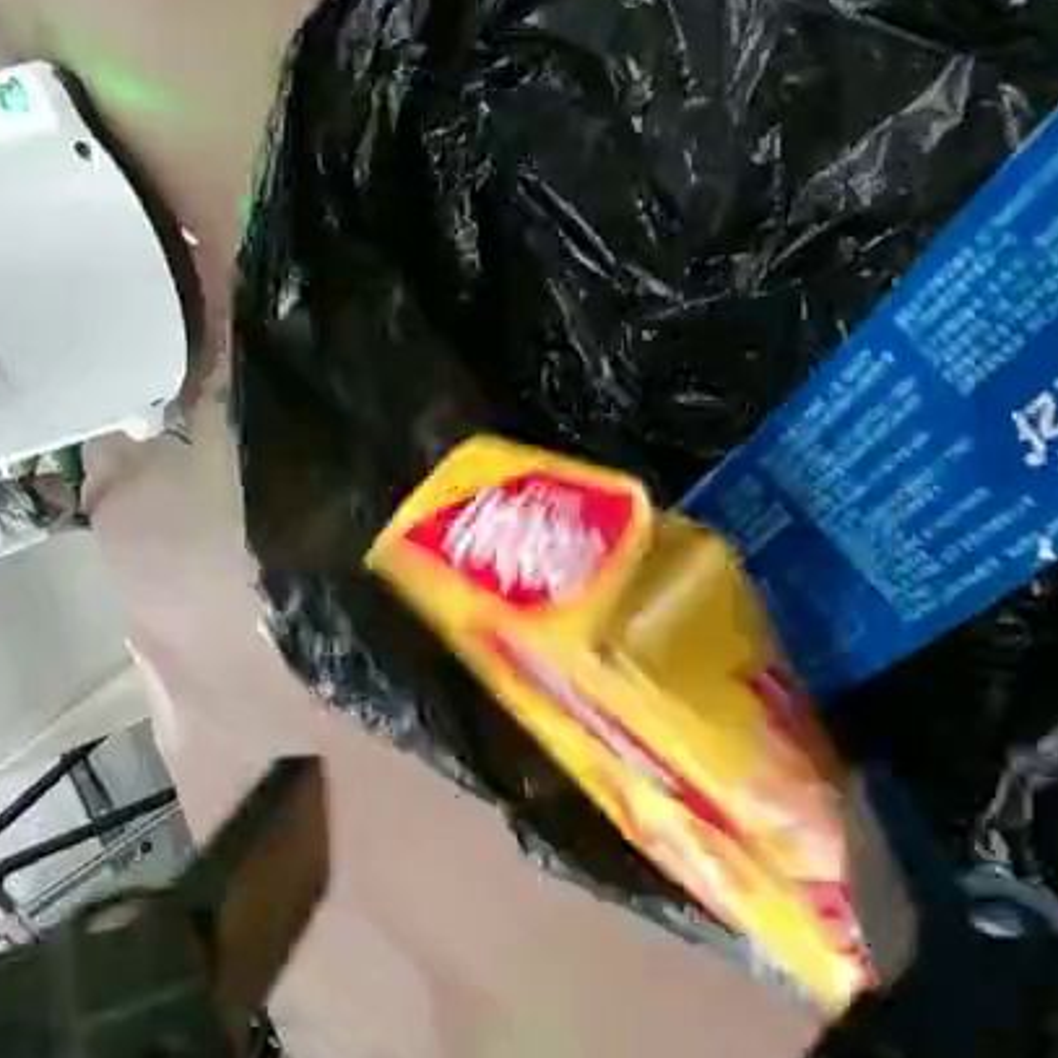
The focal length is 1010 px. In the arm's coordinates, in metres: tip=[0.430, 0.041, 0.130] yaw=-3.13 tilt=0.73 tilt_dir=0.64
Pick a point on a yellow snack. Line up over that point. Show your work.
Yellow snack: pixel (604, 614)
Where the gripper would land: (826, 555)
Error right in the image ≈ -0.030 m
Error up in the image ≈ -0.007 m
Image right, in the arm's axes = (cos(yaw), sin(yaw)) = (cos(-3.13), sin(-3.13)) = (-1.000, -0.012)
Image up, in the arm's axes = (-sin(yaw), cos(yaw)) = (0.012, -1.000)
Move = error right × image right + error up × image up = -0.030 × (-1.000, -0.012) + (-0.007) × (0.012, -1.000) = (0.030, 0.007) m
New position = tip + move = (0.430, 0.041) + (0.030, 0.007) = (0.460, 0.048) m
Distance to move = √(0.030² + 0.007²) = 0.031 m
Lined up already (within 0.02 m)? 0.031 ≥ 0.02, so no
